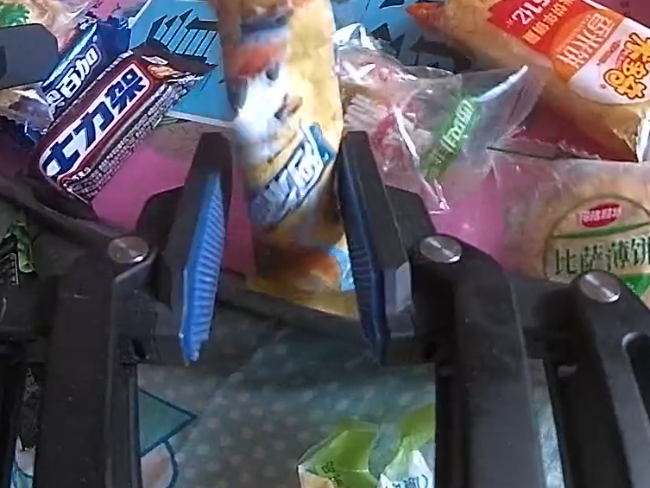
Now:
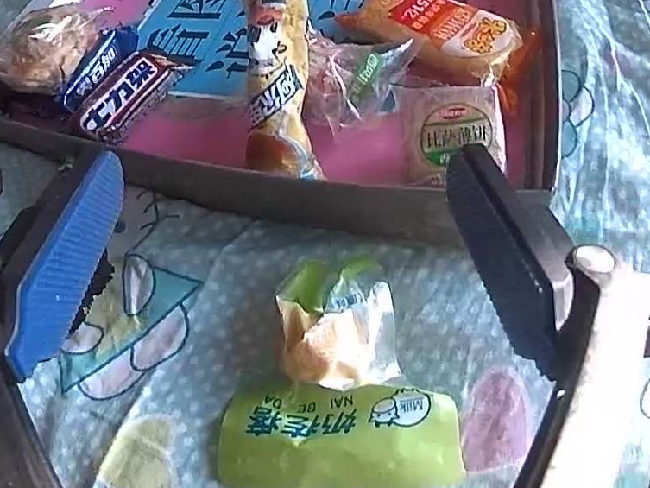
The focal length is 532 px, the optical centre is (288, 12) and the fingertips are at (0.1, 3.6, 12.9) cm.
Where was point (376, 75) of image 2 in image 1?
[470, 135]
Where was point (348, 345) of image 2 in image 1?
out of view
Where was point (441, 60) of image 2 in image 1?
[567, 102]
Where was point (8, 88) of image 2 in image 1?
out of view
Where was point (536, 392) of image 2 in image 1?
out of view
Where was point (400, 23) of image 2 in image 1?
[507, 32]
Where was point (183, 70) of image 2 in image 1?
[187, 82]
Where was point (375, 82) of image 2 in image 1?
[468, 146]
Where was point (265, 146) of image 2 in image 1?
[282, 255]
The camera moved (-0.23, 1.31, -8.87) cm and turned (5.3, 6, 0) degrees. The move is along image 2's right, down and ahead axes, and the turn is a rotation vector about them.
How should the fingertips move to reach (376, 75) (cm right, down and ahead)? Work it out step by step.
In image 1: (470, 135)
Lens distortion: noticeable, but triangulation still works here
Without the rotation = (470, 135) rotated by (-5.3, -6, 0) degrees = (413, 184)
Parallax in y = 184 - 75 = 109 px
Pixels from centre = 184 - 12 = 172 px
Depth = (focal length × move down - pixels from centre × move ahead) / parallax = (532 × 1.31 - 172 × (-8.87)) / 109 = (696.92 - (-1525.64)) / 109 = 2222.56 / 109 = 20.4 cm
Right of the camera = (x - centre x) × depth / focal length = (376 - 288) × 20.4 / 532 = 3.4 cm
Down from the camera = (y - centre y) × depth / focal length = (75 - 12) × 20.4 / 532 = 2.4 cm
From the fingertips = (right, down, depth) - fingertips = (3.4, 2.4, 20.4) - (0.1, 3.6, 12.9) = (3.3, -1.2, 7.5) cm
Between the fingers? no
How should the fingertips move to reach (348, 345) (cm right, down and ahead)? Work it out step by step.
In image 1: out of view, so can't triangulate
Depth by eye ≈ 14.7 cm
Right of the camera ≈ 1.9 cm
Down from the camera ≈ 10.8 cm
From the fingertips = (right, down, depth) - fingertips = (1.9, 10.8, 14.7) - (0.1, 3.6, 12.9) = (1.8, 7.2, 1.8) cm
Between the fingers? no
